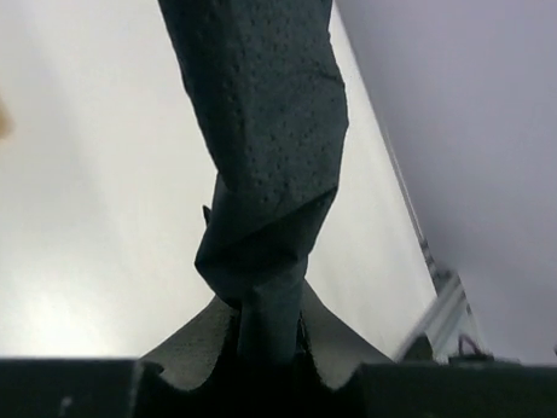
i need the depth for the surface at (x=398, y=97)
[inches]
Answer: 33.4 inches
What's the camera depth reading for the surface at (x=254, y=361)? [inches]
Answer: 3.5 inches
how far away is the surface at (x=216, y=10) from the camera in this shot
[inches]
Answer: 2.9 inches
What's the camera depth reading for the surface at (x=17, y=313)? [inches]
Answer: 12.1 inches
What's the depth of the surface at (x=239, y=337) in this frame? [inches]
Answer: 3.5 inches
